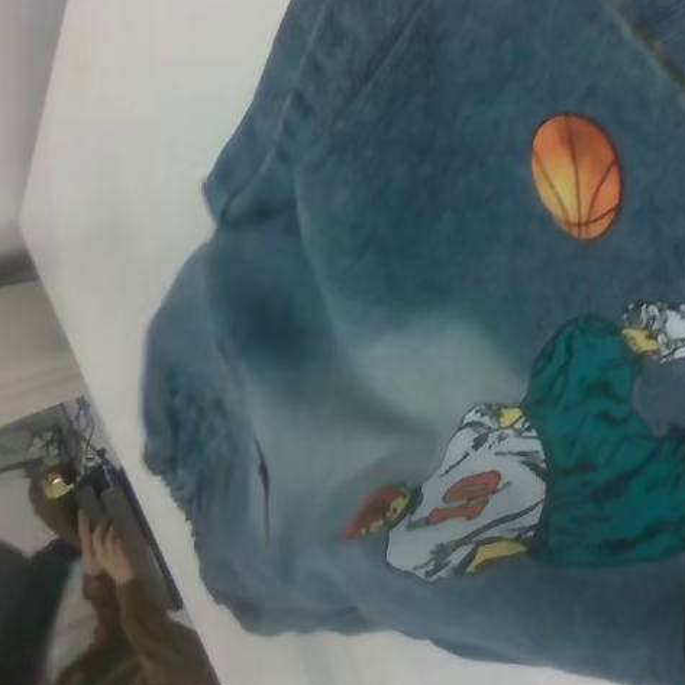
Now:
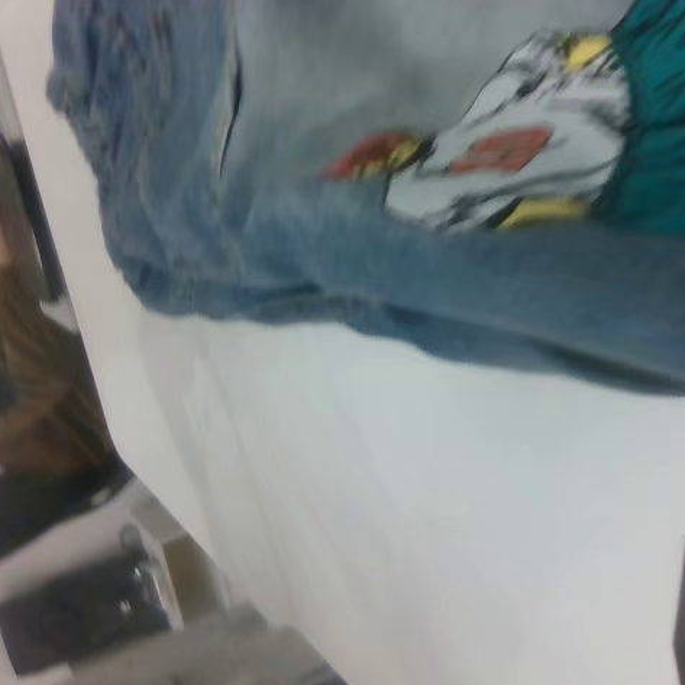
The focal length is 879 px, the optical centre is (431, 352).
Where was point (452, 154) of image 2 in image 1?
[432, 503]
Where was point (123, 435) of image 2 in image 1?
out of view
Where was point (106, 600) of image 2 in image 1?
out of view
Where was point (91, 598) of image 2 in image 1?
out of view
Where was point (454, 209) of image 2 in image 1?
[433, 560]
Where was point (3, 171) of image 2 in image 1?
[116, 493]
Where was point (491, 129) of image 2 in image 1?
[459, 478]
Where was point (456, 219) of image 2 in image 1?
[436, 569]
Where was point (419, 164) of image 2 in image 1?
[410, 515]
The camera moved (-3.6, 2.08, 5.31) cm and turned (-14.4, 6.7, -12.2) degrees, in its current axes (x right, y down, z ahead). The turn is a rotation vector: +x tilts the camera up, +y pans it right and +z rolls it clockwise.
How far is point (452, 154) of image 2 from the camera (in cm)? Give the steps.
Same point in image 1: (432, 503)
Lens distortion: small
Without the rotation = (432, 503) rotated by (14.4, -6.7, 12.2) degrees = (321, 268)
Disparity in x = 321 - 452 = -131 px
Pixels from centre = 321 - 431 = -110 px
Depth = (focal length * move right - pixels from centre * move ahead) / disparity = (879 * (-3.6) - (-110) * 5.31) / (-131) = (-3164.4 - (-584.1)) / (-131) = -2580.3 / (-131) = 19.7 cm
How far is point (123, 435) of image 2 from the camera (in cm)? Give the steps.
Same point in image 1: out of view, so can't triangulate
Estimated depth: about 81.1 cm
